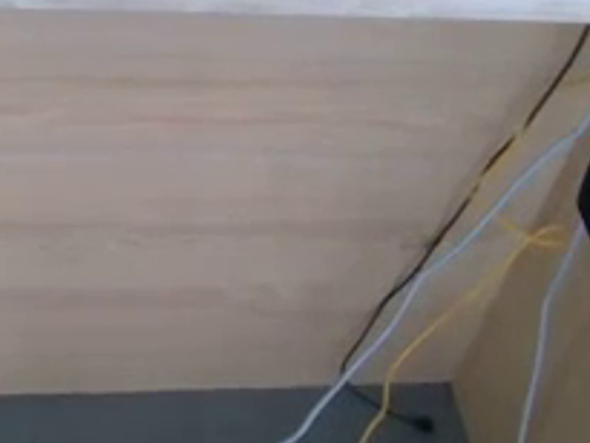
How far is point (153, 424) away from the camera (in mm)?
1169

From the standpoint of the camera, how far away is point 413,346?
3.998ft

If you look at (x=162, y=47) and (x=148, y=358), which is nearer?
(x=162, y=47)

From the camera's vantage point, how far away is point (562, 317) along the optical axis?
3.431ft

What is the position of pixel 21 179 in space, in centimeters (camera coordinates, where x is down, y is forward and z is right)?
(-3.9, 90.5, -27.3)

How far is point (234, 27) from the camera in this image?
0.831 meters

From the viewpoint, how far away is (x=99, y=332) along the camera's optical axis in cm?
110.9

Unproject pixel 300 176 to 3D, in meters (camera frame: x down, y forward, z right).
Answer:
(-0.043, 0.979, 0.001)

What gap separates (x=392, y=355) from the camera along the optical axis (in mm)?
1229

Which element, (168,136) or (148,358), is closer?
(168,136)

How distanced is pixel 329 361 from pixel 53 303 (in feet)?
1.201

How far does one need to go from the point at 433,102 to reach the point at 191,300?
1.192ft

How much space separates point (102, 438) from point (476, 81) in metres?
0.610

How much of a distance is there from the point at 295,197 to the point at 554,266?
29.1 centimetres

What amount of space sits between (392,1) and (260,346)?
944 millimetres

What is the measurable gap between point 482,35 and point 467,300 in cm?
38.0

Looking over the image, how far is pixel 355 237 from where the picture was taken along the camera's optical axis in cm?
105.7

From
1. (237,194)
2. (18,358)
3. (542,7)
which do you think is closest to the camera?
(542,7)

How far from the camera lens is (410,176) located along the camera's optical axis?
1.003 m

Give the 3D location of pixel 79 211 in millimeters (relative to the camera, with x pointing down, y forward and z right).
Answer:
(-8, 957, -227)

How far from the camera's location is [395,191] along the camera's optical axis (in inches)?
39.93

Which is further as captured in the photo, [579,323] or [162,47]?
[579,323]

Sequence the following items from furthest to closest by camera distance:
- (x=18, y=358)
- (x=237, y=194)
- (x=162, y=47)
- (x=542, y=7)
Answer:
(x=18, y=358)
(x=237, y=194)
(x=162, y=47)
(x=542, y=7)
